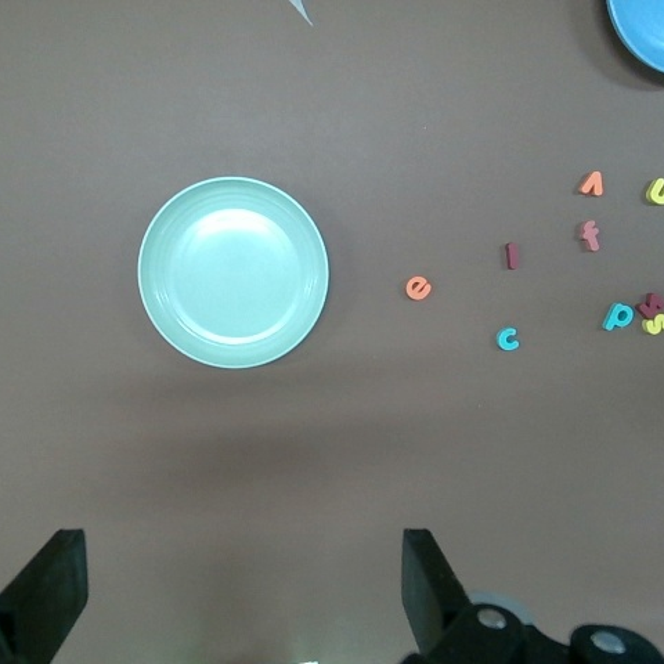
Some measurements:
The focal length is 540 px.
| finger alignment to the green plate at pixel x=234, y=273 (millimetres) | left 39; up 95 |
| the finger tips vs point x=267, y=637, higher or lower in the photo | higher |
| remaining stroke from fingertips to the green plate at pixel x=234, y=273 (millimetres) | 418 |
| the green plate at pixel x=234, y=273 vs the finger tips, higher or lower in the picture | higher |
